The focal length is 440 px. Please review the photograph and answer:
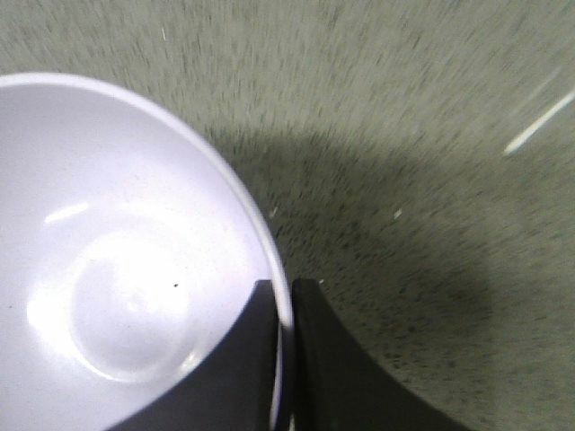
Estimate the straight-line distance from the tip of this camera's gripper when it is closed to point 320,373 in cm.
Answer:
4.6

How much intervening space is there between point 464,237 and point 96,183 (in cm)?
20.0

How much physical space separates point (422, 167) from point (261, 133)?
0.329 feet

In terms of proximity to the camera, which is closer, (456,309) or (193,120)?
(456,309)

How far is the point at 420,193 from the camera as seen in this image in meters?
0.27

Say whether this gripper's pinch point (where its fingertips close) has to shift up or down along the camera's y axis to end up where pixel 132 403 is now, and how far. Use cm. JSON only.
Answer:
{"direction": "down", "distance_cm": 4.2}

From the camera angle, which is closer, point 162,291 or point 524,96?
point 162,291

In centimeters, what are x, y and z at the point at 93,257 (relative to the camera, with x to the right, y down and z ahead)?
(-7.2, 2.1, 16.8)

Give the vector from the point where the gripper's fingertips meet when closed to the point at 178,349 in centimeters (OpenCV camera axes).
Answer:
(-4.0, 2.4, 4.4)

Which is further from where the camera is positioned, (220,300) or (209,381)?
(220,300)

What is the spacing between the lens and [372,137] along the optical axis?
275 millimetres

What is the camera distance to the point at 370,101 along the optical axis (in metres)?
0.28

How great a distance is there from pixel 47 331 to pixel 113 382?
0.101 feet

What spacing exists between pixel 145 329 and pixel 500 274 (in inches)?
7.73

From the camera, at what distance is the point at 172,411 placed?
62 mm

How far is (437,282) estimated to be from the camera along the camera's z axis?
255mm

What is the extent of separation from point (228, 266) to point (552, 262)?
0.20 m

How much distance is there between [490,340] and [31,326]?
0.735 feet

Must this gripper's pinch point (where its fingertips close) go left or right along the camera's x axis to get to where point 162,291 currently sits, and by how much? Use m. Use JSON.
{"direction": "left", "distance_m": 0.047}

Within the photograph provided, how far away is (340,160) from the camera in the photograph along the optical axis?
27.2cm

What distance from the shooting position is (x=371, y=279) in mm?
256

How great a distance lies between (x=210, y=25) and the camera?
29.1 centimetres

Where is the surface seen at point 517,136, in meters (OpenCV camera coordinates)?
(0.142, -0.040, 0.276)

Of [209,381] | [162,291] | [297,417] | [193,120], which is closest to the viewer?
[209,381]

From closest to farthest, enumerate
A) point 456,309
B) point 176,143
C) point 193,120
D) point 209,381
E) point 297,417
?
point 209,381 < point 297,417 < point 176,143 < point 456,309 < point 193,120

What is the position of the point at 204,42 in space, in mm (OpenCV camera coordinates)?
(-53, -103, 288)

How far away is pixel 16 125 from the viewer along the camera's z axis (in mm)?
138
